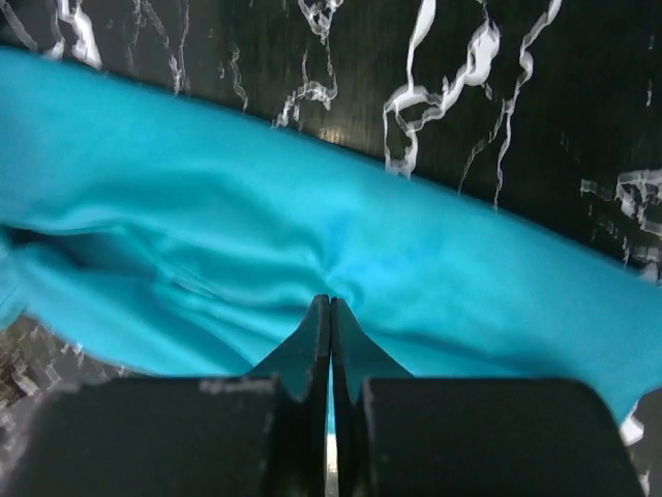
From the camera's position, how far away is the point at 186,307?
0.876ft

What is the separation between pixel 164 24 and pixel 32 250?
0.591ft

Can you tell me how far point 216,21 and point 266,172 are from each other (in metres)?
0.077

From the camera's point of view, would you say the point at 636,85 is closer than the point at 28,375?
Yes

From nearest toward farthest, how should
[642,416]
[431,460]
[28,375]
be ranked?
[431,460] < [642,416] < [28,375]

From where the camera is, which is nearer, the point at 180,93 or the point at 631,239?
the point at 631,239

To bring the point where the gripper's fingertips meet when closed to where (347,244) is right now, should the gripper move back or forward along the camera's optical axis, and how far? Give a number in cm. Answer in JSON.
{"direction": "forward", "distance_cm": 6.5}

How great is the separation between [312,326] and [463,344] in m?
0.131

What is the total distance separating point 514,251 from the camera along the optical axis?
7.29 inches

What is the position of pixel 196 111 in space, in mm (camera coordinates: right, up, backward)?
(-76, 77, -219)

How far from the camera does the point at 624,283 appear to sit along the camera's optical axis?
172mm

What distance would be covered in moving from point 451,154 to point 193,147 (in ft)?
0.453

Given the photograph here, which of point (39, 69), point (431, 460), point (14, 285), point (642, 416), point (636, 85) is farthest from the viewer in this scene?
point (14, 285)

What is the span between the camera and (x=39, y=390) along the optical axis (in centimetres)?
44.2

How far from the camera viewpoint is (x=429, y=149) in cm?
18.7

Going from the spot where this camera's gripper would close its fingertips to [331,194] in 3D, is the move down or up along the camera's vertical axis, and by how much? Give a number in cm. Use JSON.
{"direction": "up", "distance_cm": 4.9}

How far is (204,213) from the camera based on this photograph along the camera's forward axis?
0.765 feet

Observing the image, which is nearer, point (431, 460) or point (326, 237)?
point (431, 460)

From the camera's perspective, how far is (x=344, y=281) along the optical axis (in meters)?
0.223

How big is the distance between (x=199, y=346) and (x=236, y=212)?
3.94 inches

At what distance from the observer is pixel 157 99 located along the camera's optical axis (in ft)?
0.740

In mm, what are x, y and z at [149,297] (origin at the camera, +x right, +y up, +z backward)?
(-127, -31, -276)

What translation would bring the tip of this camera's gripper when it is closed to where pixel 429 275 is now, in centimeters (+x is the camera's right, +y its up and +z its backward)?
(5.0, 0.8, -5.8)

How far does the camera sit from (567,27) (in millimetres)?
151

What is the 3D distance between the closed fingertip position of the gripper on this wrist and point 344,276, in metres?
0.074

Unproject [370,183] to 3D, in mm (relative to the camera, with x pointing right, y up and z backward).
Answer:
(17, 33, -196)

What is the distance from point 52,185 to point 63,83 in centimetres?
6.5
